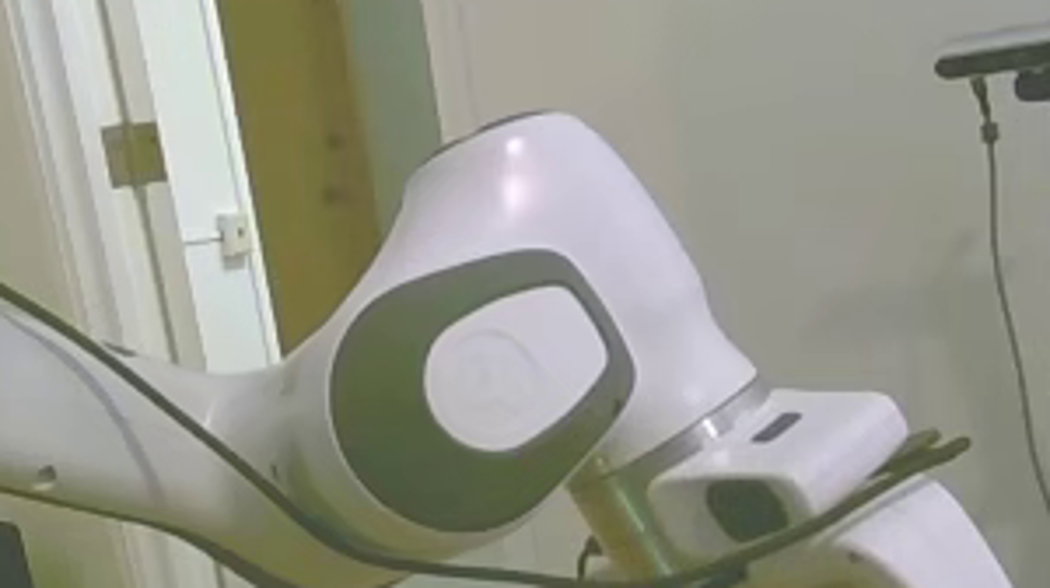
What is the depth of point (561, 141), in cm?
50.1
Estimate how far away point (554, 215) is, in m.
0.489
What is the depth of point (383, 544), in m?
0.466
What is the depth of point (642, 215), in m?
0.508
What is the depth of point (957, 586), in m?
0.462
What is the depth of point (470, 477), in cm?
43.7
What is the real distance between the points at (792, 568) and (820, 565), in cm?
1.2
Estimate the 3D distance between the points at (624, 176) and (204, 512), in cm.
20.2
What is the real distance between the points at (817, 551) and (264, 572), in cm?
21.4
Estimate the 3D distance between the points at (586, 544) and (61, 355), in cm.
23.2
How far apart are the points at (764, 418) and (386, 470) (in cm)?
14.9
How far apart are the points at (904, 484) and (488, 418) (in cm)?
14.7
